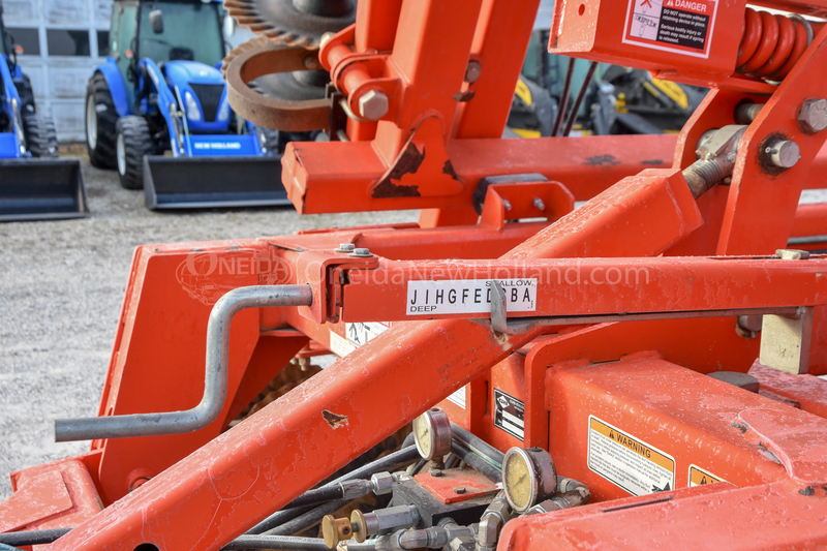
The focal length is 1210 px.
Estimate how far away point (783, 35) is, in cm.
183.5
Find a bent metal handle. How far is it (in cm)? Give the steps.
Location: (210, 374)
Opposite edges: (55, 440), (309, 285)
Span in pixels = sqrt((309 - 55)^2 + (440 - 285)^2) = 298 px
Physical span ≈ 35.6 cm
Distance = focal length * physical span / span in pixels = 1210 * 35.6 / 298 = 144.6 cm
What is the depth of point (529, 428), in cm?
170.1
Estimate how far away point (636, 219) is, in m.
1.775
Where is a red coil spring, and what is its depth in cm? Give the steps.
Location: (772, 44)
Opposite edges: (736, 69), (805, 21)
Span in pixels = sqrt((805 - 736)^2 + (69 - 21)^2) = 84 px
Physical span ≈ 12.9 cm
Distance = focal length * physical span / span in pixels = 1210 * 12.9 / 84 = 185.8 cm
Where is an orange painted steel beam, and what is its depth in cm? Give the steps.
Location: (346, 406)
Opposite edges: (52, 546), (687, 189)
Span in pixels = sqrt((687 - 52)^2 + (546 - 189)^2) = 728 px
Physical span ≈ 94.4 cm
Distance = focal length * physical span / span in pixels = 1210 * 94.4 / 728 = 156.9 cm
